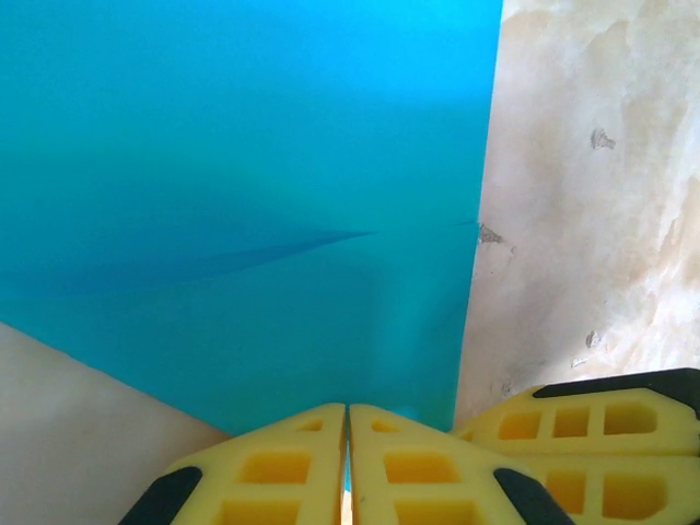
depth to the paper @ (253, 197): 0.07 metres
the point at (237, 61) distance from viewpoint: 0.06 metres
camera-to-point at (288, 141) distance: 0.07 metres
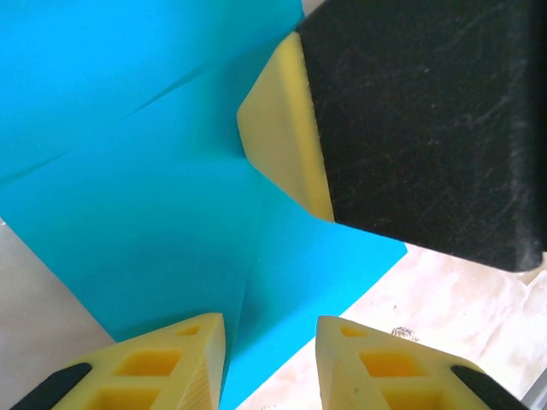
depth to the sheet @ (145, 179): 0.09 metres
the point at (98, 273) distance from viewpoint: 0.08 metres
camera-to-point at (20, 284) distance: 0.08 metres
